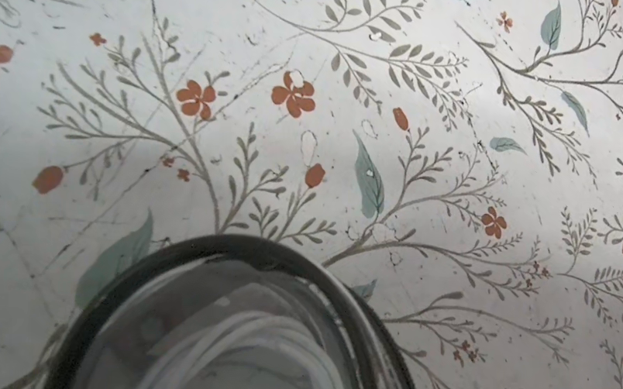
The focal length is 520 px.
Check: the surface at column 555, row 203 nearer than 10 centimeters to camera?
no

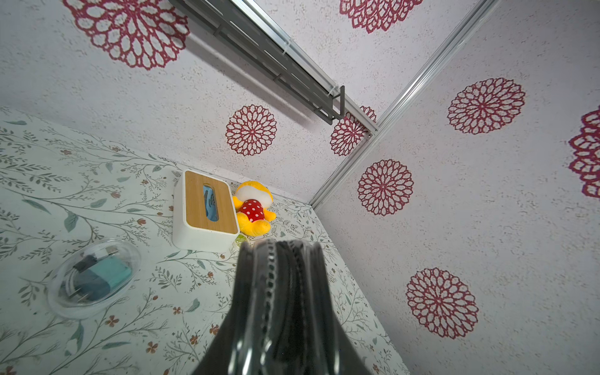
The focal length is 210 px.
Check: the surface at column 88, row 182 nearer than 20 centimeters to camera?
no

